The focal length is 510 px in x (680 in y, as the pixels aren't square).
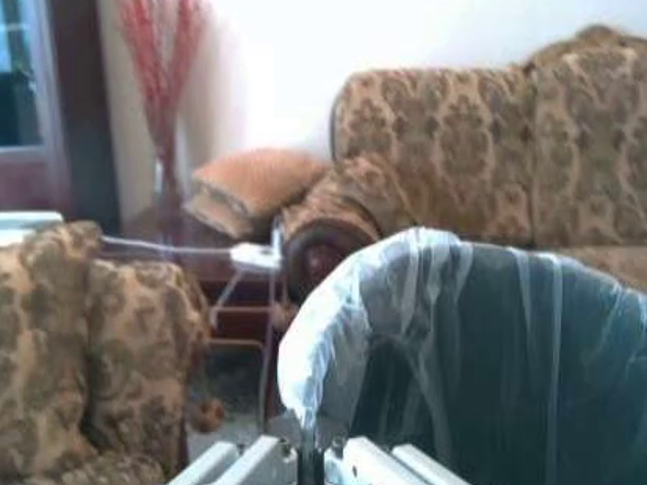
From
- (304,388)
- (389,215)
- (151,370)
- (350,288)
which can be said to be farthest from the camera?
(389,215)

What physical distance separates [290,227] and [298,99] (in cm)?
88.5

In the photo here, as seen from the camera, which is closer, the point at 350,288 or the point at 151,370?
the point at 350,288

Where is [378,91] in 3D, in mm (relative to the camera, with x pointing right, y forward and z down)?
(207, 1996, -437)

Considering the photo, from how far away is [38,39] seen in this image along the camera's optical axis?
1.960 m

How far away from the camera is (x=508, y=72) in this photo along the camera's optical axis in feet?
6.532

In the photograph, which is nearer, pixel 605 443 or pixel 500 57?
pixel 605 443

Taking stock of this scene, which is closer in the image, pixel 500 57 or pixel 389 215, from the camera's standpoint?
pixel 389 215

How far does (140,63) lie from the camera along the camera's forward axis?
2133mm

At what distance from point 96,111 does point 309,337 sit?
235.8 cm

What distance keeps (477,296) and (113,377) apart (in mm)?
930

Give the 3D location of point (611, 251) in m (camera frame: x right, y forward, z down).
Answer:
(1.006, 1.867, 0.024)

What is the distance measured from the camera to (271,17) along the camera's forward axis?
225.9cm

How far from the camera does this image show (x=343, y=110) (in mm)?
2018

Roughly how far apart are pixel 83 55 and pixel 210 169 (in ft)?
2.516

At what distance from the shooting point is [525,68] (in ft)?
6.681

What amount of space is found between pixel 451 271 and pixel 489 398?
0.051m

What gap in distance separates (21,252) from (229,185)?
95.0 cm

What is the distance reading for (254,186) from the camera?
187.2cm

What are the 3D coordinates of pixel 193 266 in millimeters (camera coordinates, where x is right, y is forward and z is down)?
(-442, 1696, 61)

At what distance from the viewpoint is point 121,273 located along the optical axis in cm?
110.9

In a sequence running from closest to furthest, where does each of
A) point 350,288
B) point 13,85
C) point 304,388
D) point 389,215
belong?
1. point 304,388
2. point 350,288
3. point 389,215
4. point 13,85

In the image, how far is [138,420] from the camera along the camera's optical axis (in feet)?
3.303
